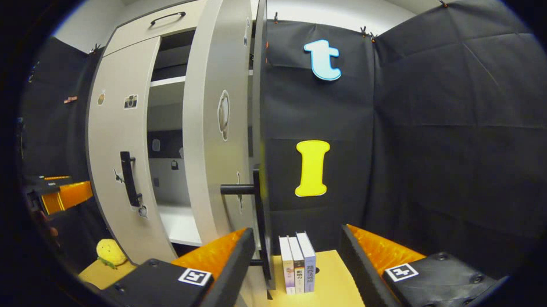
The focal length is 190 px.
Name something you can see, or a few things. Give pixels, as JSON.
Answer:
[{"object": "yellow plush toy", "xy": [110, 253]}]

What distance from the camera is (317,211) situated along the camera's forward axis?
297mm

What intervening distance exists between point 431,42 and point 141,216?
0.383 meters

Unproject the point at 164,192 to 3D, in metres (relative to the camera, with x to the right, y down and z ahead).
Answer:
(-0.141, 0.057, 0.206)

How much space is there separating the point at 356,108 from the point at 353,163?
0.103 m

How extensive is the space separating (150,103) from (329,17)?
1.514 ft

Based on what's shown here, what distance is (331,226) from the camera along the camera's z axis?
302 mm

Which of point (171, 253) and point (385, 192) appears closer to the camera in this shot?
point (171, 253)

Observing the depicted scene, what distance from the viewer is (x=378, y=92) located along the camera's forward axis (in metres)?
0.263

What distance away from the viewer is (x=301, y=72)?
25.6 cm

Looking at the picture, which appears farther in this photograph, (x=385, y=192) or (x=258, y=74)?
(x=385, y=192)

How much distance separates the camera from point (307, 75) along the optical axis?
25.8cm

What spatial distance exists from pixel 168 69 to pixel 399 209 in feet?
1.259

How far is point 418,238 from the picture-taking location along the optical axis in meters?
0.174

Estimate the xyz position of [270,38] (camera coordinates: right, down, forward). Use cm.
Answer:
(-1.0, -20.4, 24.2)

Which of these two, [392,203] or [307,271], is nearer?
[307,271]

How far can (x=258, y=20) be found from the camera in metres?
0.102

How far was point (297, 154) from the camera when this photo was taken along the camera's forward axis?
277 mm
